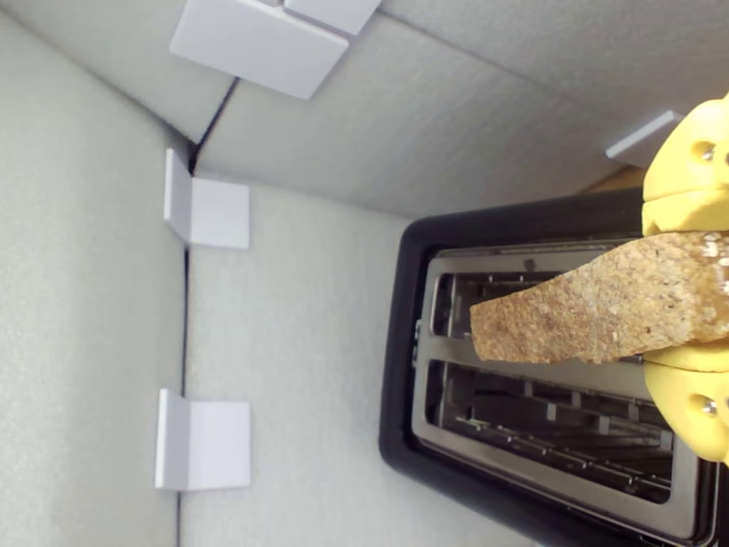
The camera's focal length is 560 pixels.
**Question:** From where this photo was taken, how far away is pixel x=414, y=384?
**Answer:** 47.4 centimetres

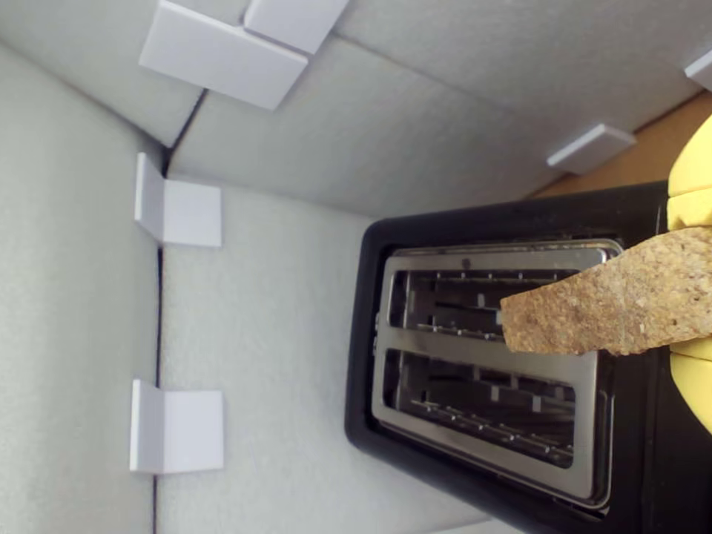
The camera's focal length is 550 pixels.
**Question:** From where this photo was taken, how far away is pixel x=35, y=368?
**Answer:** 37.4 centimetres

